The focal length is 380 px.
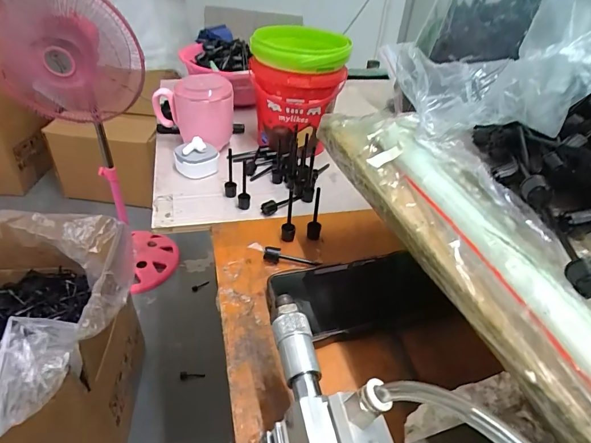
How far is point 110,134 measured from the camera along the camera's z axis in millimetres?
1369

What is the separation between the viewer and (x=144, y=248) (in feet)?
4.381

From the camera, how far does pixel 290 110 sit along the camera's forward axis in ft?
1.679

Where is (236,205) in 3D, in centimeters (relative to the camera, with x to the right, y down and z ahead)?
(-7.2, -1.9, 46.1)

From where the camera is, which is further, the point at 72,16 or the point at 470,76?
the point at 72,16

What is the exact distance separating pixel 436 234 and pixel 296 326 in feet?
0.336

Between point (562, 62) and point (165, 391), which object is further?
point (165, 391)

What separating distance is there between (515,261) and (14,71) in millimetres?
1167

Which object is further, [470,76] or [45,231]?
[45,231]

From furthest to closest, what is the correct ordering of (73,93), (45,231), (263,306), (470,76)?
(73,93)
(45,231)
(263,306)
(470,76)

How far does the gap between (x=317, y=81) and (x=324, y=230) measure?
0.205m

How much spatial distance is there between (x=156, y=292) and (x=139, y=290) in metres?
0.056

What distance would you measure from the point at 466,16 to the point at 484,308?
0.340 meters

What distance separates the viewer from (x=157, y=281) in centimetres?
127.7

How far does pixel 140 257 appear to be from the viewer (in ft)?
4.311

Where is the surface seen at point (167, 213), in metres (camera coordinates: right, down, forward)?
(-0.146, -0.009, 0.434)

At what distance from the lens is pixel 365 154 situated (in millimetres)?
296

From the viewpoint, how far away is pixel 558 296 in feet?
0.549

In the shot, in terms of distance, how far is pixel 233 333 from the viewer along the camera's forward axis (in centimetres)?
31.9

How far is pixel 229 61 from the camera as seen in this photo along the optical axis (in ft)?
2.092

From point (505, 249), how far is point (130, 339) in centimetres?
89.6

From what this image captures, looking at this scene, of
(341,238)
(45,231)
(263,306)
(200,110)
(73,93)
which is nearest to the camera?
(263,306)

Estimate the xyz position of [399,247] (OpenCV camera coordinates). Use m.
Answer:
(0.109, 0.028, 0.399)
